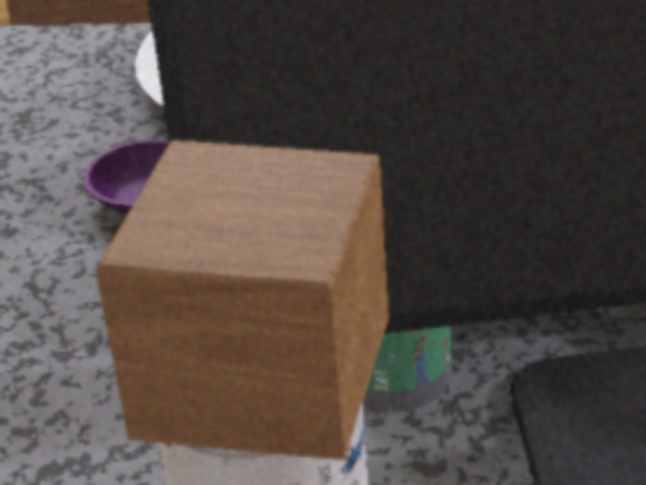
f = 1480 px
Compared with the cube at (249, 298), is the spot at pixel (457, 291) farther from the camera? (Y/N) Y
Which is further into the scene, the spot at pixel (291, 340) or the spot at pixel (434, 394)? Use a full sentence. Ranking the spot at pixel (291, 340) and the spot at pixel (434, 394) by depth, the farther comes out as the spot at pixel (434, 394).
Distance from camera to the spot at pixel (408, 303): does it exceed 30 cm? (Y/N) Y
